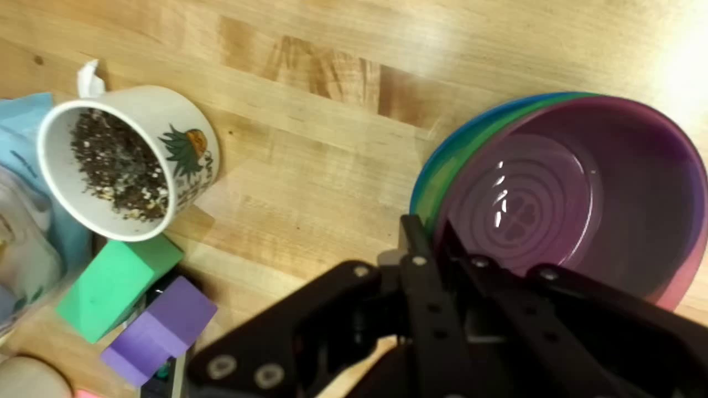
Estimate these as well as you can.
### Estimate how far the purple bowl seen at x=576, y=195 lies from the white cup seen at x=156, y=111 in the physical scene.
As the crow flies, the white cup seen at x=156, y=111 to the purple bowl seen at x=576, y=195 is 22.0 cm.

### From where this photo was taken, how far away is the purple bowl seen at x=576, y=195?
The purple bowl seen at x=576, y=195 sits 20.4 cm from the camera.

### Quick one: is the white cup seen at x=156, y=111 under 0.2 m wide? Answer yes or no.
Yes.

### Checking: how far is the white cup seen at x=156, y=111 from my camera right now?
Relative to the camera, the white cup seen at x=156, y=111 sits at a depth of 21.3 cm.

